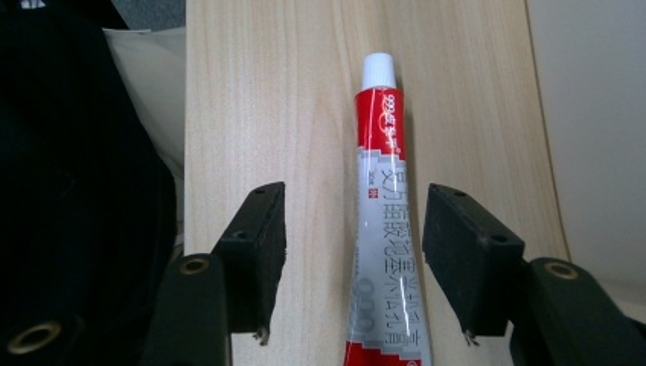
Find the distance between the red-and-white tube at <384, 229> and the camera.
12.8 cm
Work out how far the red-and-white tube at <384, 229> is from the spot at <456, 70>.
8.5 cm
The spot at <398, 349> vs the spot at <262, 44>: is the first one farther from the camera? Yes or no?
no
